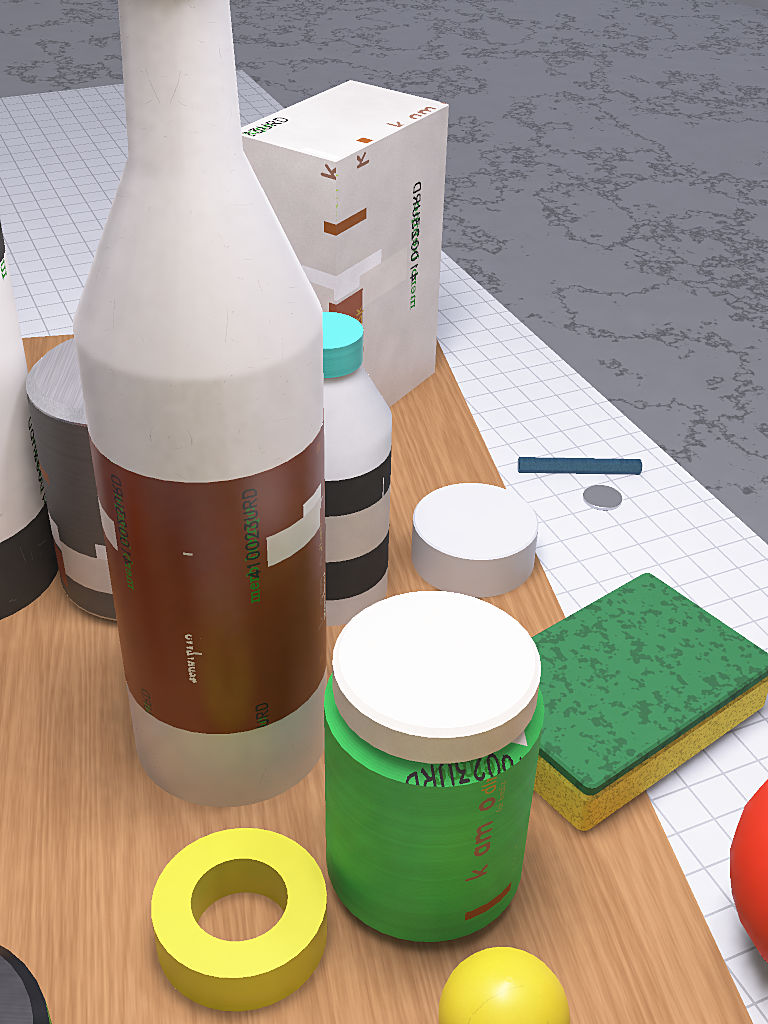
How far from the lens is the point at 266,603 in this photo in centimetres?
40.1

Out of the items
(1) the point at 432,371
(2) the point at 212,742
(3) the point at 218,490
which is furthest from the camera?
(1) the point at 432,371

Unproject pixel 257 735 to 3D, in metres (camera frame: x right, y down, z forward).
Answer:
(-0.045, 0.080, 0.435)

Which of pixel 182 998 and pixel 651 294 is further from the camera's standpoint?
pixel 651 294

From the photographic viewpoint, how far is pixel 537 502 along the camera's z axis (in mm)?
614

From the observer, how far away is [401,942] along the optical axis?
411 mm

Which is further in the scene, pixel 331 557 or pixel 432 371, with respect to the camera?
pixel 432 371

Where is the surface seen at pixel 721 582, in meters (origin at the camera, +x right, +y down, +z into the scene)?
(0.158, 0.033, 0.567)

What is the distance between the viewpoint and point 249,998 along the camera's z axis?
1.267 ft

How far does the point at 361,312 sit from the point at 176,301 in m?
0.29

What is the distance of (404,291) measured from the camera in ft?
2.12

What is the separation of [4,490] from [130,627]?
123mm

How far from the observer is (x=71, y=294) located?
0.78 m

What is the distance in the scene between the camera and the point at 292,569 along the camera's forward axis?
1.315 feet

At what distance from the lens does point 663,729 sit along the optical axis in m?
0.46

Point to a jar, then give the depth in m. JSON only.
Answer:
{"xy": [430, 763], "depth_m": 0.358}

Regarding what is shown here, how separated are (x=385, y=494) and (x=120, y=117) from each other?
67.0 centimetres

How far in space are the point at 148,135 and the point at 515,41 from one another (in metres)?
3.34
